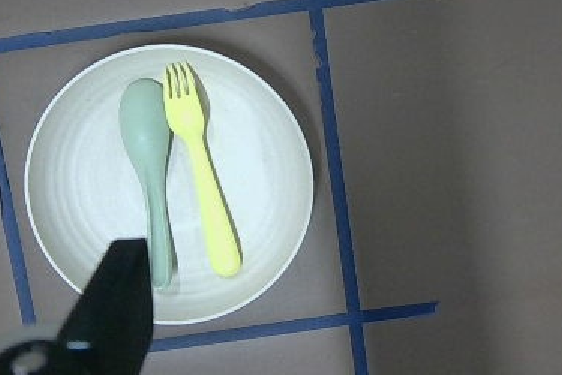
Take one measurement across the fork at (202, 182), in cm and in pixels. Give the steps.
Physical size ≈ 15.6 cm
Endpoints: (172, 63), (227, 277)
Size in the image = √((227 − 172)² + (277 − 63)²) = 221 px
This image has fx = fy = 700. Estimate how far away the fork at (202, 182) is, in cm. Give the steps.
Depth = focal length × physical size ÷ size in the image = 700 × 15.6 ÷ 221 = 49.4 cm
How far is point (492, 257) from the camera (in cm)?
51.4
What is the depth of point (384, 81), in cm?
49.8
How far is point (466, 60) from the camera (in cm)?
49.6
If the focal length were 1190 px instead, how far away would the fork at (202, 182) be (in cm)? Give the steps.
Depth = focal length × physical size ÷ size in the image = 1190 × 15.6 ÷ 221 = 84.0 cm
